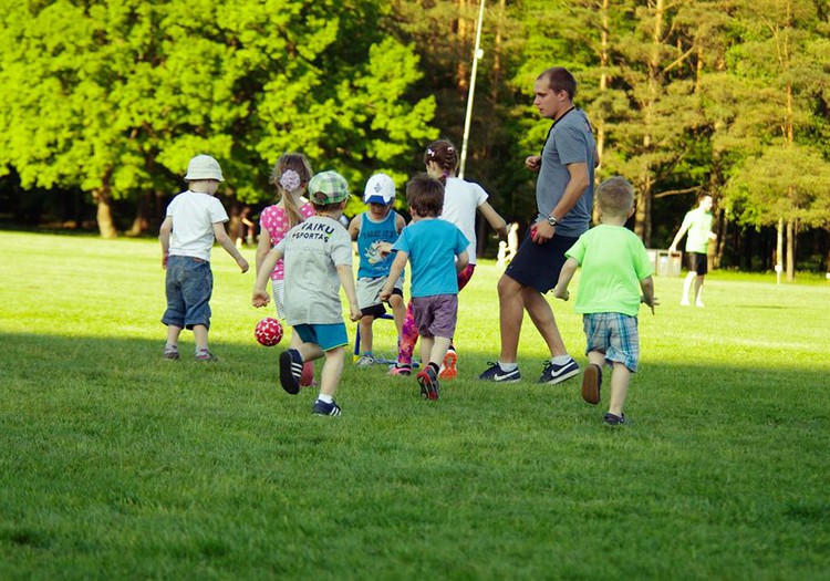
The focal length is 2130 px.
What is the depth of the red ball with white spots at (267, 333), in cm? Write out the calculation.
Opposite edges: (269, 316), (269, 347)
Real size ~ 22.3 cm
Size in pixels = 347 - 316 = 31 px
Depth = focal length * real size / size in pixels = 2130 * 22.3 / 31 = 1532.2 cm
